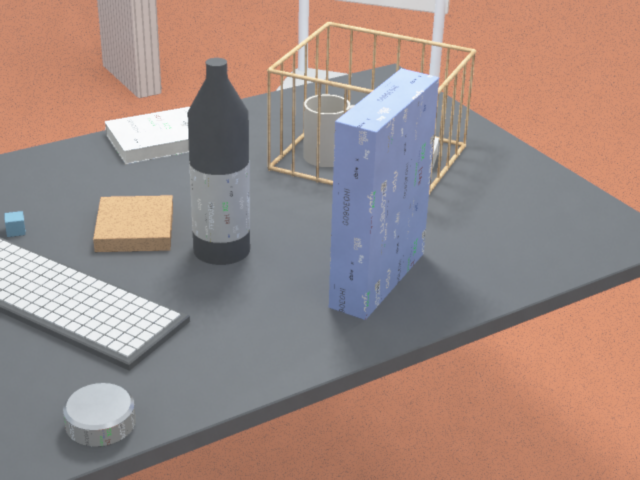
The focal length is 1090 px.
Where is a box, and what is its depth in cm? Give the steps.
Location: (134, 224)
Opposite edges: (96, 224), (171, 224)
Apparent size = 171 - 96 = 75 px
Actual size ≈ 11.6 cm
Distance from the camera = focal length × actual size / apparent size = 1090 × 11.6 / 75 = 168.6 cm
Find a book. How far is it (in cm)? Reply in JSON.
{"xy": [149, 135], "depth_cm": 194.1}
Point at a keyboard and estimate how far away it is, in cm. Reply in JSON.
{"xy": [83, 307], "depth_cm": 151.5}
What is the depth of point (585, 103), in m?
4.05
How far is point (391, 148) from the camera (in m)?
1.44
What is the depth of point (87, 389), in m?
1.34
